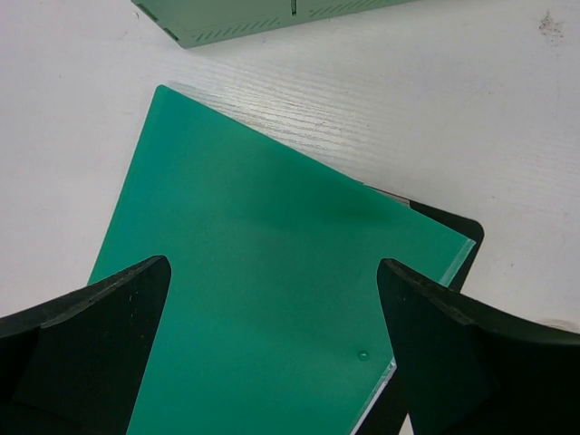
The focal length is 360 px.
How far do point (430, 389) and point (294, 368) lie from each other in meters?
0.198

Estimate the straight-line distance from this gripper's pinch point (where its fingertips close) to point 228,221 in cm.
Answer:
12.8

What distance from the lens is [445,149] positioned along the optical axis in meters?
0.258

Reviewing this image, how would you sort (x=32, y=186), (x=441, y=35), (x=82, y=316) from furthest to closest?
1. (x=32, y=186)
2. (x=441, y=35)
3. (x=82, y=316)

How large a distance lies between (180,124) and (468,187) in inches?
8.54

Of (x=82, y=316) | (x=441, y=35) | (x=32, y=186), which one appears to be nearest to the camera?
(x=82, y=316)

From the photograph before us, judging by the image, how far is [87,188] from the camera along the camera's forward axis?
0.272 m

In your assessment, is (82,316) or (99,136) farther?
(99,136)

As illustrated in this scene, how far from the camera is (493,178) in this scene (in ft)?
0.855

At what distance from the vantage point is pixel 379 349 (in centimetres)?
27.0

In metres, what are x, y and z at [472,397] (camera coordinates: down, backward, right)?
(0.037, -0.075, 0.040)

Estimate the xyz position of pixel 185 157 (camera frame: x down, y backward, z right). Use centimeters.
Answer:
(-4.9, -26.1, -7.5)

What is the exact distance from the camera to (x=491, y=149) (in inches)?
10.12

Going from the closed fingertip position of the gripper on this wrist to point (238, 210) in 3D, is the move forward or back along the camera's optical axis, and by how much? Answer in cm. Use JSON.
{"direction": "forward", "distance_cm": 11.8}

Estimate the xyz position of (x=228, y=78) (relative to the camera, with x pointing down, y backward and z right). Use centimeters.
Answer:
(-10.4, -25.5, -4.2)

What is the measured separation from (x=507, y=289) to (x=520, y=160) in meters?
0.099

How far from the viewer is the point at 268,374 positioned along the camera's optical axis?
0.281 meters

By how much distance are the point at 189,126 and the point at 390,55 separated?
0.152 m

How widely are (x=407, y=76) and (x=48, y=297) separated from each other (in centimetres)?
32.9

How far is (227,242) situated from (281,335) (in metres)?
0.084

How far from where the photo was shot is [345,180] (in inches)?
10.05

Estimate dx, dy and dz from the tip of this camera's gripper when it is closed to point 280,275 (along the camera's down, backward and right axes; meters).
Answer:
(0.024, -0.122, 0.001)

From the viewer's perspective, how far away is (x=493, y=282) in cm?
27.4

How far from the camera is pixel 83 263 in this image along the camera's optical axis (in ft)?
0.924

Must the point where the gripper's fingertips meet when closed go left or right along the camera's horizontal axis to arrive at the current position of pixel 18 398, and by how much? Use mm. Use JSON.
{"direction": "left", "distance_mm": 45}

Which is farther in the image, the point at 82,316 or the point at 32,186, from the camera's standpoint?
the point at 32,186
